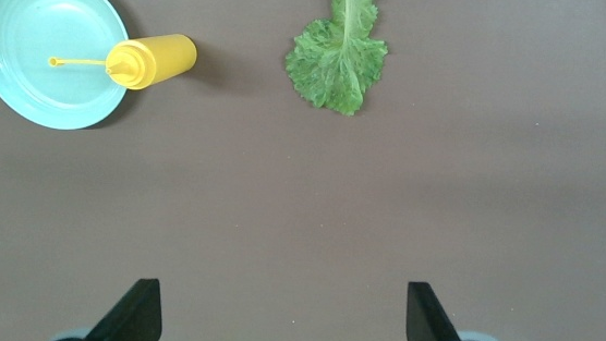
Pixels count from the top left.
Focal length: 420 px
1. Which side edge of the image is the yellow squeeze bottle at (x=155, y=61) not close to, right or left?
Right
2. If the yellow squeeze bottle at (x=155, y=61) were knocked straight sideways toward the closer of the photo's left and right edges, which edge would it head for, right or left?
Left
